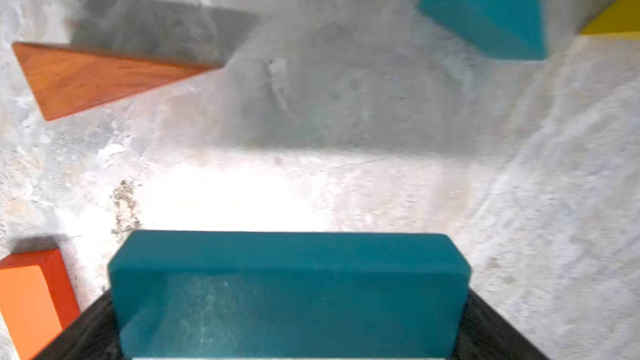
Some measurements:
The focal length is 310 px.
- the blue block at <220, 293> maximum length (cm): 8.9
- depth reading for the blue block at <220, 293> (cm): 7.6
